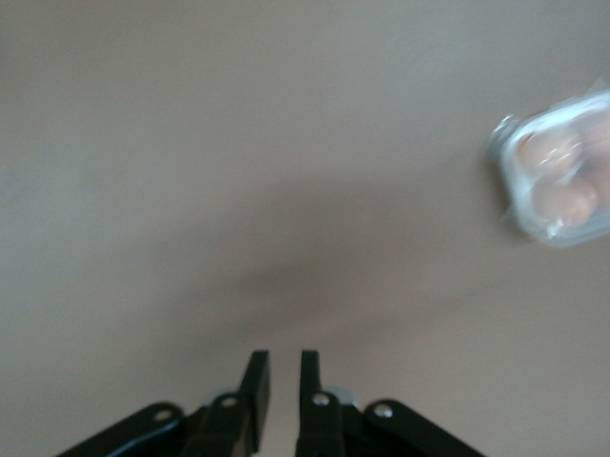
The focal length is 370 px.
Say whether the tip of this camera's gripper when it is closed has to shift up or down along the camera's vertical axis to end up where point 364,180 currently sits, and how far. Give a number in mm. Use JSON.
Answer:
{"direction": "up", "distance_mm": 112}

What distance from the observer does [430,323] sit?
0.388 metres

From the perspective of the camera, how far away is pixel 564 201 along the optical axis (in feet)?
1.060

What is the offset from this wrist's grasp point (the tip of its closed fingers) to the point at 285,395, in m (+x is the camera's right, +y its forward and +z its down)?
(-0.016, 0.263, 0.127)

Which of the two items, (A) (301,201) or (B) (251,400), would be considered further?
(A) (301,201)

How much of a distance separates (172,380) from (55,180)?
0.257 m

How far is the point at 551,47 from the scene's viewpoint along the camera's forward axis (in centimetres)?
30.9

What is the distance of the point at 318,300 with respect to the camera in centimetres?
39.1

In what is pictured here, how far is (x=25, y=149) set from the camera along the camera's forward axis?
372mm

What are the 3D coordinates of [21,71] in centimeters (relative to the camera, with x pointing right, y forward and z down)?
(-27.4, 35.1, -15.4)

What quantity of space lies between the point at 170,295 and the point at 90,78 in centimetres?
23.0

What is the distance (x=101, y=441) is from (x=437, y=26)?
35.6 centimetres

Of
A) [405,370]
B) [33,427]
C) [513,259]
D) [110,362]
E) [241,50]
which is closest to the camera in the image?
[241,50]

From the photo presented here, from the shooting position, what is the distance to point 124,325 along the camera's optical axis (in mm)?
420

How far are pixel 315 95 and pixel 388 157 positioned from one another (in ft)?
0.290

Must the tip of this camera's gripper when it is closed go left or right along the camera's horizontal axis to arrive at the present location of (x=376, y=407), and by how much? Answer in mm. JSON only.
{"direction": "right", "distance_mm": 31}

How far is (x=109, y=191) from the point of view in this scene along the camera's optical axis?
0.377 m

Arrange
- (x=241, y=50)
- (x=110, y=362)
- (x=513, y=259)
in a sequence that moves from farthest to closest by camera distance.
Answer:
1. (x=110, y=362)
2. (x=513, y=259)
3. (x=241, y=50)

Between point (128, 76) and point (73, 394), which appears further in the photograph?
point (73, 394)

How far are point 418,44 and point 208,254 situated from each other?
28.2 cm

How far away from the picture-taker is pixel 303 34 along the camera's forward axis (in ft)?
1.058

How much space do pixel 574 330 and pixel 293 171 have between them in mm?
331

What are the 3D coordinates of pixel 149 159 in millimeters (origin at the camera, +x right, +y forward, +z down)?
(-157, 364, -73)

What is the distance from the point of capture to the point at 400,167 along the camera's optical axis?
34.7cm

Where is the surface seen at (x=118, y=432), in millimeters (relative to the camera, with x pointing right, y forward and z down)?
(-52, 101, 55)

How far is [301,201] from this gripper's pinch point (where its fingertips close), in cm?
22.0
